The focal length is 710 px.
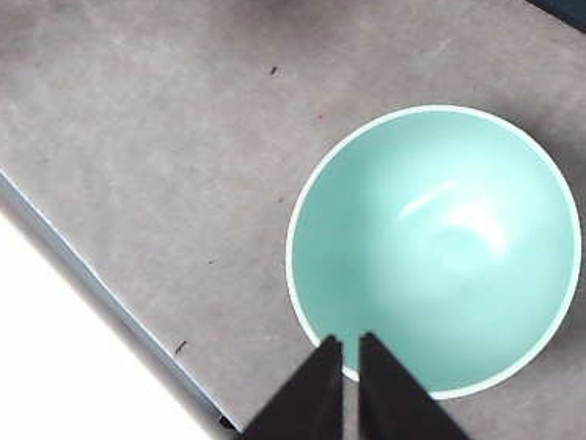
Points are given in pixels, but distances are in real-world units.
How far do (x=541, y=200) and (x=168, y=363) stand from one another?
21.1 centimetres

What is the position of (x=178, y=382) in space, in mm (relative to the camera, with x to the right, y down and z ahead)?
(-58, 83, 375)

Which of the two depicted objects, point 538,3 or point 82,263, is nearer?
point 538,3

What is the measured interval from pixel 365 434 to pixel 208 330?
0.885 ft

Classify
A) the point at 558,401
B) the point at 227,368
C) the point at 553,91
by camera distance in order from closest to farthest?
the point at 558,401 < the point at 553,91 < the point at 227,368

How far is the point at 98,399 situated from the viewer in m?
0.390

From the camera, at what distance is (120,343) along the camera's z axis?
0.394 m

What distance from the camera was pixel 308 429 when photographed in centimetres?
9.0

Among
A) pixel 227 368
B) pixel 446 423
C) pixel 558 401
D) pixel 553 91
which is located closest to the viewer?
pixel 446 423

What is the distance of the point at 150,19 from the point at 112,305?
0.176 meters

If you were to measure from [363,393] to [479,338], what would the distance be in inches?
8.01

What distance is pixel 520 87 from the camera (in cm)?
33.7

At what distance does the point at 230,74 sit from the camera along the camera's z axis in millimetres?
408

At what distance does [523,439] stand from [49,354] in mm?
257

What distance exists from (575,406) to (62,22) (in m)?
0.382

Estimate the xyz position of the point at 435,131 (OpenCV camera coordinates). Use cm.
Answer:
(6.2, -3.8, 30.1)

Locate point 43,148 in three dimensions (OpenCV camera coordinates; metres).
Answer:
(-0.153, -0.045, 0.450)

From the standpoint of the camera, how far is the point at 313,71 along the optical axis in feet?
1.266

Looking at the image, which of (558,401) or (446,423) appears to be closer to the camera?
(446,423)

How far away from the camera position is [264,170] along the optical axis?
0.383 metres

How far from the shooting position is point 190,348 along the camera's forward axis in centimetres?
37.4

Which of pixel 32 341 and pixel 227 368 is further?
pixel 32 341

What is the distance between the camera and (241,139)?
394mm
